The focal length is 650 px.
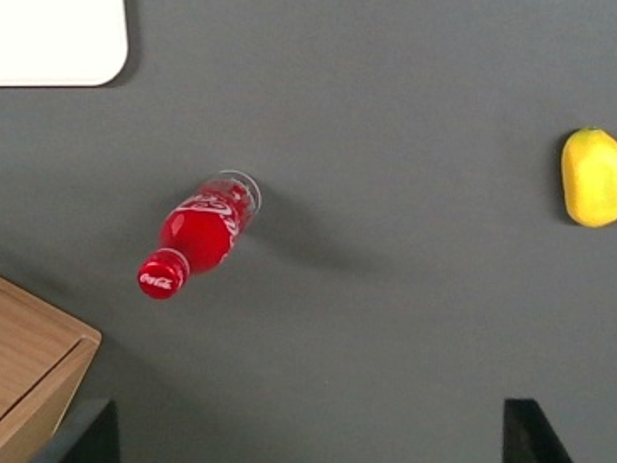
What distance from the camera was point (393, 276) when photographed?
0.59m

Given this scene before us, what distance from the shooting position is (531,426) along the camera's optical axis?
12.1 centimetres

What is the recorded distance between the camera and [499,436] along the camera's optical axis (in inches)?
25.06

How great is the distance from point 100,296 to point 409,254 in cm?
29.8

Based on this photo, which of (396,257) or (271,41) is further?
(396,257)

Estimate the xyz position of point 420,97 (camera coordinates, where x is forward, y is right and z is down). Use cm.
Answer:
(53.8, 9.4, -11.3)

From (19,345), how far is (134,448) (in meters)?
0.18

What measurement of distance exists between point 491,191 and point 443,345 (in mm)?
154

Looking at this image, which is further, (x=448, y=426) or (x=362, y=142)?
(x=448, y=426)

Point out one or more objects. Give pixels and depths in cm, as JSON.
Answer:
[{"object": "bottle", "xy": [196, 237], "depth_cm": 46.2}]

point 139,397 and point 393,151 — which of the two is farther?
point 139,397

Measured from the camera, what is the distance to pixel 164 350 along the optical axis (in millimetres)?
651

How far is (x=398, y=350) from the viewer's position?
2.032 ft

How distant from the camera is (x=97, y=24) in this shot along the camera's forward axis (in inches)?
21.62

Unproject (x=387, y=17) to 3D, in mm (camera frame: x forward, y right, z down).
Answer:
(520, 65, -175)

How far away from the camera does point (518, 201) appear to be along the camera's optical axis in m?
0.56

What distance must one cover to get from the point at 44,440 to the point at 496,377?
43.4cm

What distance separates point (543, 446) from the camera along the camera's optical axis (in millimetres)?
117
